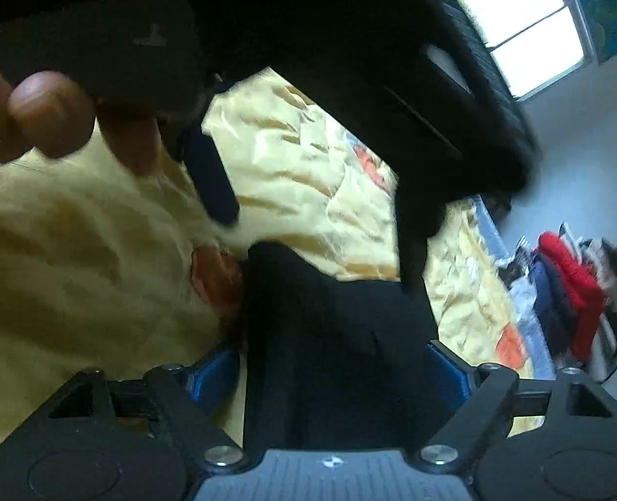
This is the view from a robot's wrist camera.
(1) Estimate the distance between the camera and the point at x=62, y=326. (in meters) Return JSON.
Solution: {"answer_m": 0.095}
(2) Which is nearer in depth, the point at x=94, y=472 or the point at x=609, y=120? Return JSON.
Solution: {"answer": "point at x=94, y=472"}
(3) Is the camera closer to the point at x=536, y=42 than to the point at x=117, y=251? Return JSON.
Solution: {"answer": false}
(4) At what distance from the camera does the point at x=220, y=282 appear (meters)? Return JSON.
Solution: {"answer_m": 0.166}
